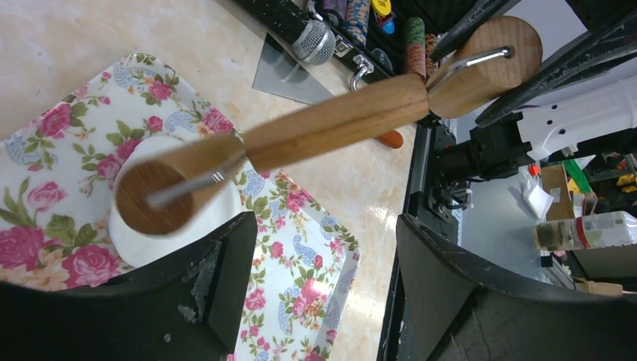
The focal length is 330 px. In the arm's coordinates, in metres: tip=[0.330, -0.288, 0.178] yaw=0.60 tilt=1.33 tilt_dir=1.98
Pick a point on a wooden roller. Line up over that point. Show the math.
Wooden roller: pixel (368, 112)
Where the gripper would land: (201, 262)
Error right in the picture ≈ 0.005 m
Error up in the picture ≈ 0.048 m
Picture right, in the arm's axes = (cos(yaw), sin(yaw)) = (cos(0.60), sin(0.60)) = (0.825, 0.565)
Picture up, in the arm's axes = (-sin(yaw), cos(yaw)) = (-0.565, 0.825)
Move = error right * picture right + error up * picture up = 0.005 * (0.825, 0.565) + 0.048 * (-0.565, 0.825) = (-0.023, 0.042) m
Target = tip + move = (0.330, -0.288) + (-0.023, 0.042) = (0.307, -0.246) m
Length of the move = sqrt((-0.023)^2 + 0.042^2) = 0.048 m
Lined up before the move (within 0.02 m)? 0.048 >= 0.02, so no
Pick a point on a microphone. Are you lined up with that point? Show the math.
Microphone: pixel (303, 31)
Where the gripper would land: (201, 262)
Error right in the picture ≈ 0.064 m
Error up in the picture ≈ 0.262 m
Picture right, in the arm's axes = (cos(yaw), sin(yaw)) = (cos(0.60), sin(0.60)) = (0.825, 0.565)
Picture up, in the arm's axes = (-sin(yaw), cos(yaw)) = (-0.565, 0.825)
Move = error right * picture right + error up * picture up = 0.064 * (0.825, 0.565) + 0.262 * (-0.565, 0.825) = (-0.095, 0.252) m
Target = tip + move = (0.330, -0.288) + (-0.095, 0.252) = (0.235, -0.036) m
Length of the move = sqrt((-0.095)^2 + 0.252^2) = 0.269 m
Lined up (within 0.02 m)? 0.269 >= 0.02, so no
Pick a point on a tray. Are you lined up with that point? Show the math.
Tray: pixel (64, 154)
Where the gripper would land: (201, 262)
Error right in the picture ≈ -0.108 m
Error up in the picture ≈ 0.062 m
Picture right, in the arm's axes = (cos(yaw), sin(yaw)) = (cos(0.60), sin(0.60)) = (0.825, 0.565)
Picture up, in the arm's axes = (-sin(yaw), cos(yaw)) = (-0.565, 0.825)
Move = error right * picture right + error up * picture up = -0.108 * (0.825, 0.565) + 0.062 * (-0.565, 0.825) = (-0.124, -0.010) m
Target = tip + move = (0.330, -0.288) + (-0.124, -0.010) = (0.206, -0.298) m
Length of the move = sqrt((-0.124)^2 + (-0.010)^2) = 0.124 m
Lined up (within 0.02 m)? 0.124 >= 0.02, so no
